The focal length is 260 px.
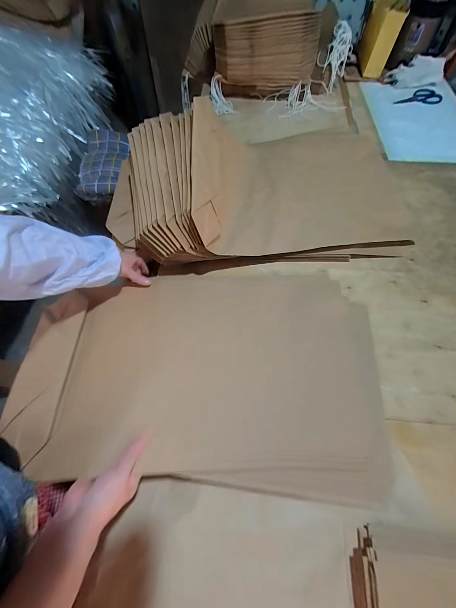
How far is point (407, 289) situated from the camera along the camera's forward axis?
2.020ft

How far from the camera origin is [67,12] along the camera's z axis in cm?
174.5

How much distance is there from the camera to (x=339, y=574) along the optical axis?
1.283 feet

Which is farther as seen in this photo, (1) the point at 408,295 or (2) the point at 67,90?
(2) the point at 67,90

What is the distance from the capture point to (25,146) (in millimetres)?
1089

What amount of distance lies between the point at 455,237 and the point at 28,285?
0.984 m

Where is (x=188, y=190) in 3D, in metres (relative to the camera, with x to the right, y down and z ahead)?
(-0.086, -0.245, 0.552)

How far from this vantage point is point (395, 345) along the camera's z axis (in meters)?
0.552

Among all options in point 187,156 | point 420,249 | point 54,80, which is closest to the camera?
point 187,156

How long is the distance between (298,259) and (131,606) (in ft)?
2.274

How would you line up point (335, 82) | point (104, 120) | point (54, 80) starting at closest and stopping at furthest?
point (335, 82), point (54, 80), point (104, 120)

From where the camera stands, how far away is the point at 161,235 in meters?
0.546

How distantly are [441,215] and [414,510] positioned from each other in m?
0.728

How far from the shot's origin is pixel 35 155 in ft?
3.684

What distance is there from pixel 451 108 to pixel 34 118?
1.706m

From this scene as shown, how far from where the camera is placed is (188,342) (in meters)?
0.530

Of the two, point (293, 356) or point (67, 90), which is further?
point (67, 90)

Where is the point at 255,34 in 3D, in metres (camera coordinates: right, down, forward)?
(0.083, -0.812, 0.771)

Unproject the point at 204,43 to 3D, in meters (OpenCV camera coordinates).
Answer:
(-0.096, -1.063, 1.042)

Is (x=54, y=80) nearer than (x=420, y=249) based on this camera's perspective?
No

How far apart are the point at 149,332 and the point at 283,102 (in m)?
0.972

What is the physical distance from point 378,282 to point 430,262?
0.505ft

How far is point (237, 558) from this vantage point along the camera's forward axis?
416mm
